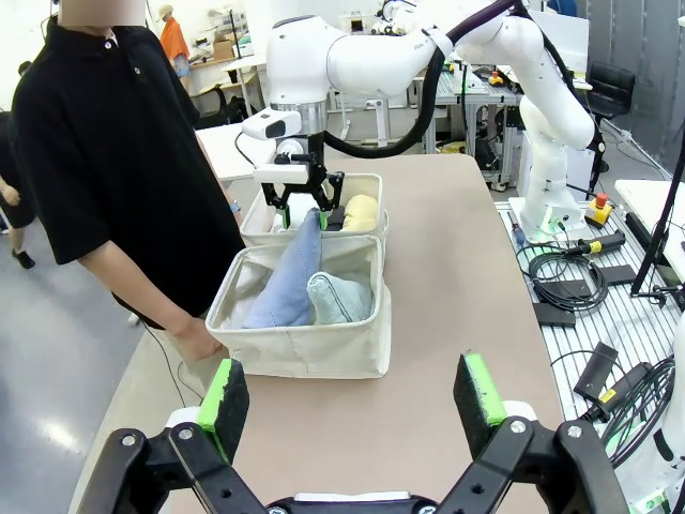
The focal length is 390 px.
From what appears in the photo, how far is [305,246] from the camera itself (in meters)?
0.638

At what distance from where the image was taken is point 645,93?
2492 millimetres

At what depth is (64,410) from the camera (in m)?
1.594

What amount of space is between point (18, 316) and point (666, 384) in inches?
140.59

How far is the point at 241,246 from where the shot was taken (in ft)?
3.059

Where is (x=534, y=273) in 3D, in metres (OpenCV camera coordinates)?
(0.513, 0.031, 0.942)

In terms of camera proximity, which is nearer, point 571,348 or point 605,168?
point 571,348

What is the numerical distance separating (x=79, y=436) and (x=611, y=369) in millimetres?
2147

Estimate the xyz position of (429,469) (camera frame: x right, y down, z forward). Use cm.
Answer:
(12.7, 29.6, 49.0)

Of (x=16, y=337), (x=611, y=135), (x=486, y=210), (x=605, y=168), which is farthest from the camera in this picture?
(x=611, y=135)

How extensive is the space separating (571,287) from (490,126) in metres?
2.074

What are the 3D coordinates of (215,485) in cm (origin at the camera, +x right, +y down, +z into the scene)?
(-2.9, 5.2, 7.7)

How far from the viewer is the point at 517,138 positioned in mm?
2327

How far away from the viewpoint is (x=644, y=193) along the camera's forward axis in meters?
1.024

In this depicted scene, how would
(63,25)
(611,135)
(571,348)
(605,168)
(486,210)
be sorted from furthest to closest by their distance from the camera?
(611,135)
(605,168)
(486,210)
(571,348)
(63,25)

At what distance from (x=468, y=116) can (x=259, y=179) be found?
214.1 centimetres

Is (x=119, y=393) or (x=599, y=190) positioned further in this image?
(x=599, y=190)

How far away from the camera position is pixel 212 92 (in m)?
3.298

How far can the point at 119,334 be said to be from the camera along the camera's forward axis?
1.987 meters

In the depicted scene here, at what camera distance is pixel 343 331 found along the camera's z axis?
54.5 cm

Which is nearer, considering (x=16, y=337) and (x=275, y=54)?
(x=275, y=54)

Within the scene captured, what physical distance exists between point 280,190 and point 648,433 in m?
0.694

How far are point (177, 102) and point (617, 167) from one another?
10.935 ft
